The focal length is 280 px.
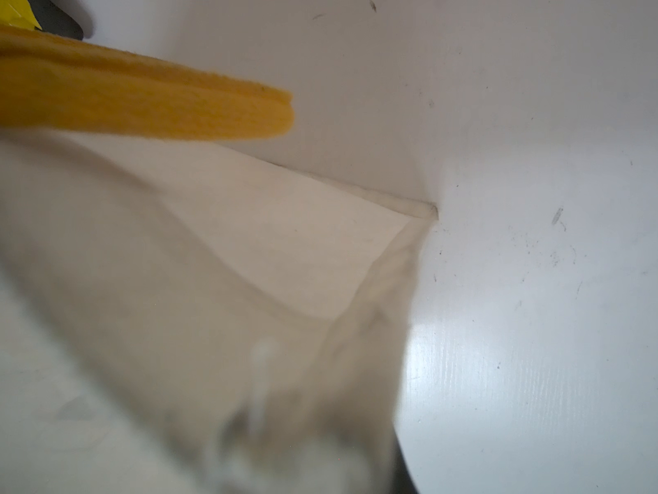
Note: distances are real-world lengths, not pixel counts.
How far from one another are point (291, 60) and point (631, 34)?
27.4cm

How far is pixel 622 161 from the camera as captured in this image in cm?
19.3

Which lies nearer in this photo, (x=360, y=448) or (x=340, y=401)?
(x=360, y=448)

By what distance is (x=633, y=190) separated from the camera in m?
0.192

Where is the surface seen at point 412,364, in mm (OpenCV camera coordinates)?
(80, 103, 255)

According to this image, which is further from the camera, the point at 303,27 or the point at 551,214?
the point at 303,27

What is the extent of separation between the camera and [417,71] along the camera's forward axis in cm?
23.1

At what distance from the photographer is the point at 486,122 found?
219 millimetres

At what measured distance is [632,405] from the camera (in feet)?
0.675

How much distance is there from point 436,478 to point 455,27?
381 millimetres

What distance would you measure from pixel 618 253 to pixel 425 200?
157 millimetres

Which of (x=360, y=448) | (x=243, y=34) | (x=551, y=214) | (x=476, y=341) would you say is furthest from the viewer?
(x=243, y=34)

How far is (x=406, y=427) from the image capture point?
0.262 meters

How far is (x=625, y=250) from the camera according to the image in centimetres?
19.7

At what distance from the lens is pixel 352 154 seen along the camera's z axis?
253 mm

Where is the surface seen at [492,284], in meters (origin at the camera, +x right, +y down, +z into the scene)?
(0.142, 0.031, 0.228)

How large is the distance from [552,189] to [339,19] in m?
0.229
